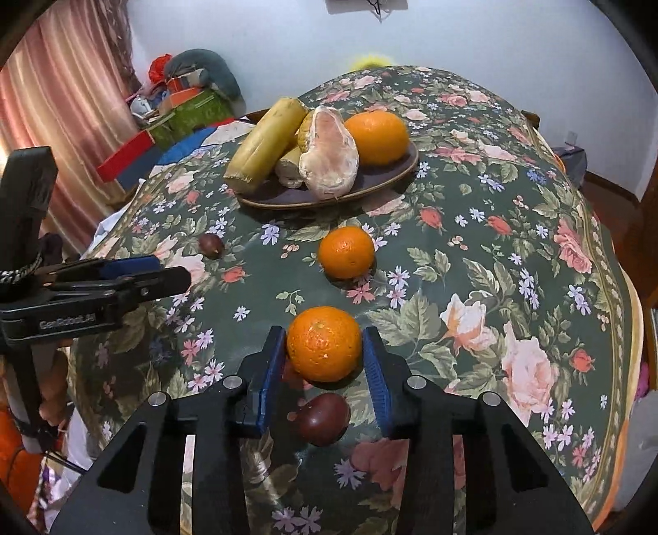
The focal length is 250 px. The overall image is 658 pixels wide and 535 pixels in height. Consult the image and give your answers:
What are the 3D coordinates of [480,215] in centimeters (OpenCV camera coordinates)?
(12.6, -4.5, 17.0)

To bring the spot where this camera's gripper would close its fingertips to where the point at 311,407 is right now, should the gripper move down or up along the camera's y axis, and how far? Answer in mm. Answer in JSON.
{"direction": "down", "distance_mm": 21}

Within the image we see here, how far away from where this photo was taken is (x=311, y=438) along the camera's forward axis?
0.093 meters

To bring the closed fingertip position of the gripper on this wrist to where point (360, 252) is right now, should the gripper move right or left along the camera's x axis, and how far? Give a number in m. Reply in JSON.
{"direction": "right", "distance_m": 0.021}

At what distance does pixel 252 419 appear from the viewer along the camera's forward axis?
0.205 feet

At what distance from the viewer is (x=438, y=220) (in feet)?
0.553

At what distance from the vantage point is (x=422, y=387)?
7.1 centimetres

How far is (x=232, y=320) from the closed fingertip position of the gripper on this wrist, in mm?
61

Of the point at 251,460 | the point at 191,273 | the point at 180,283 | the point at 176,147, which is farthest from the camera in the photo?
the point at 176,147

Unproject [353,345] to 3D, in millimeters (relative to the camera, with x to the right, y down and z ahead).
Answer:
(14, 32, 108)

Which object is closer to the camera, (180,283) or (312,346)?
(312,346)

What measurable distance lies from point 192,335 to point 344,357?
10.2cm

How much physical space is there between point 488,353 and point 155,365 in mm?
201

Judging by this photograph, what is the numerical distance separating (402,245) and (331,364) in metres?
0.095

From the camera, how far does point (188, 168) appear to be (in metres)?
0.309

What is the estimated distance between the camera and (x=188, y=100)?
111.3 cm

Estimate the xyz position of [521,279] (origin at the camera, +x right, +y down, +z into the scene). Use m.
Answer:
(0.134, 0.004, 0.132)

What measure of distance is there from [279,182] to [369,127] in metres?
0.105

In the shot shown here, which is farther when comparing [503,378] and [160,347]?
[160,347]

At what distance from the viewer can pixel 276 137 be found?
203mm

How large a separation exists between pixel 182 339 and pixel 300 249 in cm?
10.5

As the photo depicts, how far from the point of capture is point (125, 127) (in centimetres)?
110.9

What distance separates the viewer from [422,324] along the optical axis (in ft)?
0.421

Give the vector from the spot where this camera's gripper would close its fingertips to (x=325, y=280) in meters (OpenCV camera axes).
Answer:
(0.001, -0.032, 0.032)

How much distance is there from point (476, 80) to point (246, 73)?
4.491 feet

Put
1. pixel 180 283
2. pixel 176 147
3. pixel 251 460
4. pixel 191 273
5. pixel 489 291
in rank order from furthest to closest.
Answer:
pixel 176 147 → pixel 191 273 → pixel 180 283 → pixel 489 291 → pixel 251 460
